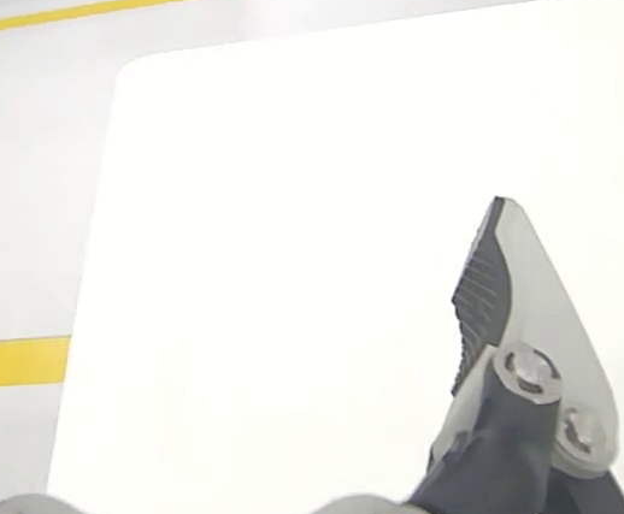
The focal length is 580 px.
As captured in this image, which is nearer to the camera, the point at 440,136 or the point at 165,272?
the point at 165,272

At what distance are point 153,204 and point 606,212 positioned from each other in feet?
0.915

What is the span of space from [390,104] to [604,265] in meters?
0.174

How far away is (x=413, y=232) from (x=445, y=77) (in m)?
0.151

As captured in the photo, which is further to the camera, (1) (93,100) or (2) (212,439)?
(1) (93,100)

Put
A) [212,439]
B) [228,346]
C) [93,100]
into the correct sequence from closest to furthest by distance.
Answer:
1. [212,439]
2. [228,346]
3. [93,100]

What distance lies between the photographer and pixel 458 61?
455mm

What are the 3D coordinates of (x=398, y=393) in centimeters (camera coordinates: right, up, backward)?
(4.1, -6.6, -30.7)

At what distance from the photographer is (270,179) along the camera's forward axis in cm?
39.1

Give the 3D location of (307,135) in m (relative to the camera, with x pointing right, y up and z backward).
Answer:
(-0.002, 0.087, -0.414)

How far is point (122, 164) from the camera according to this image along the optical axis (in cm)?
40.6

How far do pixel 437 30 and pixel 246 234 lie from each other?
253 millimetres

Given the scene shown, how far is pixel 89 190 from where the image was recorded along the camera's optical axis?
137.3 cm

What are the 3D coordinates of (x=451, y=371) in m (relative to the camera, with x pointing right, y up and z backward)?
(0.068, -0.056, -0.313)

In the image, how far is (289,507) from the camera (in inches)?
10.93

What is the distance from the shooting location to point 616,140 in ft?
1.314

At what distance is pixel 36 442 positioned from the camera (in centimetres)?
99.8

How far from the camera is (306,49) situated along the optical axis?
47.4 centimetres

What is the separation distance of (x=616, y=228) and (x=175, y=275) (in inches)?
10.14

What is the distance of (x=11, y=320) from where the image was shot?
115.0 cm

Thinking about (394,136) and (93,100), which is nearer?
(394,136)

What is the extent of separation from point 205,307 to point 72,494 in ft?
0.383

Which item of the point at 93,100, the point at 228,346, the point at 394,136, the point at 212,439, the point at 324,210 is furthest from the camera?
the point at 93,100
